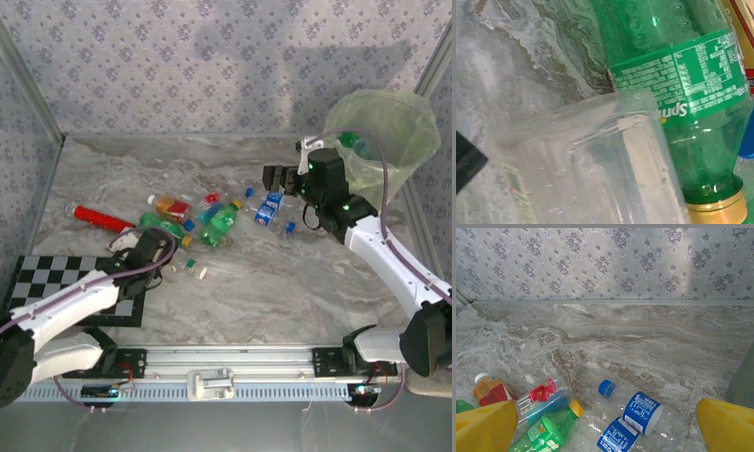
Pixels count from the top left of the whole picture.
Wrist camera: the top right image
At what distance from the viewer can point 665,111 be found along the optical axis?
0.451 feet

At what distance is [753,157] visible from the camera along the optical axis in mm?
188

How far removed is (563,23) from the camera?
16.8 centimetres

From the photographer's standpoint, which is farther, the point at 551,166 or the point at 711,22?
the point at 711,22

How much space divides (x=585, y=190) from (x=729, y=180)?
87 mm

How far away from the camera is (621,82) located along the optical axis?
5.62 inches

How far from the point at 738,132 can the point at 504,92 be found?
10.8cm

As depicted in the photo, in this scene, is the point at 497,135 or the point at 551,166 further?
the point at 497,135

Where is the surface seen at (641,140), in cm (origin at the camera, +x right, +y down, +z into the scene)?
(1.3, 1.0, 12.0)

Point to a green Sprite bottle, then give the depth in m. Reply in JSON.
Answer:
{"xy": [667, 53], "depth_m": 0.132}

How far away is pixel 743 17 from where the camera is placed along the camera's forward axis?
0.577 feet

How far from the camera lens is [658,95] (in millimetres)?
137

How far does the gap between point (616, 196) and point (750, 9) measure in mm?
125

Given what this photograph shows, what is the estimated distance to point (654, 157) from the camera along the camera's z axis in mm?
122

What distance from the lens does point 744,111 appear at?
14.7cm

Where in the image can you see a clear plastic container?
(608, 197)

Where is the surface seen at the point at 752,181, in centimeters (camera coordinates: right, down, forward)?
(10.5, 4.9, 23.6)

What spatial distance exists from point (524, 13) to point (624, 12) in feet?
0.172

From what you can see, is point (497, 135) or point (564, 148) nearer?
point (564, 148)
